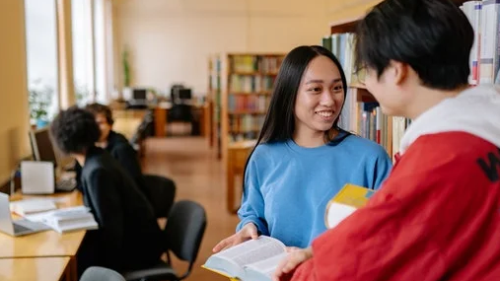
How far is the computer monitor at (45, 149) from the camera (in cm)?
428.5
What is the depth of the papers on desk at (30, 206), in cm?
350.0
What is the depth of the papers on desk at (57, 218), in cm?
309.0
